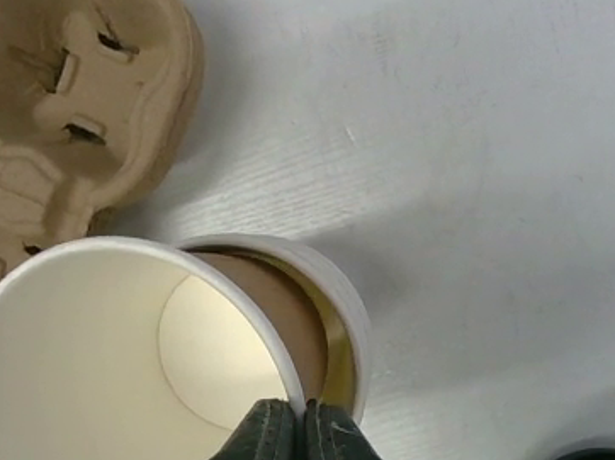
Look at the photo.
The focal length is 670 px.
- What is the distance between the camera and the spot at pixel [515, 77]? [cm]
- ~32.4 cm
- Point to the top cup, then give the depth in cm.
- [102, 359], 19.8 cm
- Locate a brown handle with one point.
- no brown handle in view
